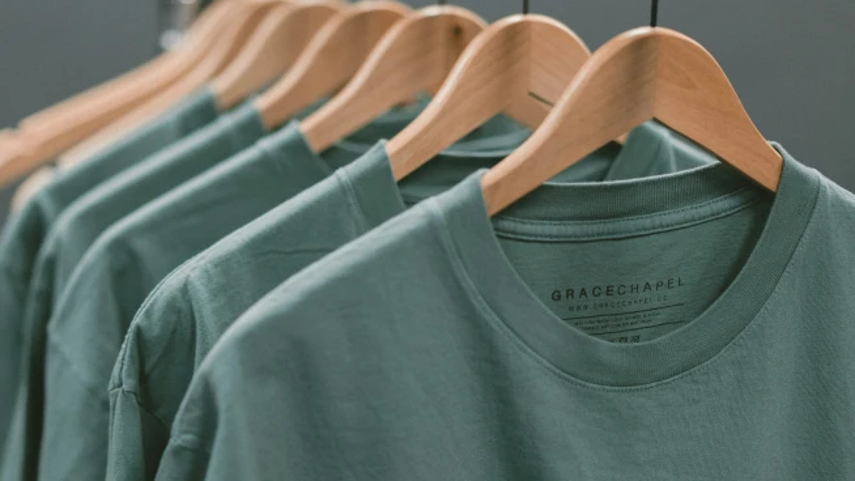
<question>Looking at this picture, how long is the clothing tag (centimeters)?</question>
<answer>About 8.2 cm, I think.</answer>
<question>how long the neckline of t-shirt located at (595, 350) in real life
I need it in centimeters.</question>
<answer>Best guess, 18.9 cm.</answer>
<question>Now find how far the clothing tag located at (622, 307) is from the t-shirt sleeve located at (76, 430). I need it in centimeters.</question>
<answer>Straight line: 39.1 cm.</answer>
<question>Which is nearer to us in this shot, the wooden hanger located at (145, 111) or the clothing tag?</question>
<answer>The nearer one is the clothing tag.</answer>
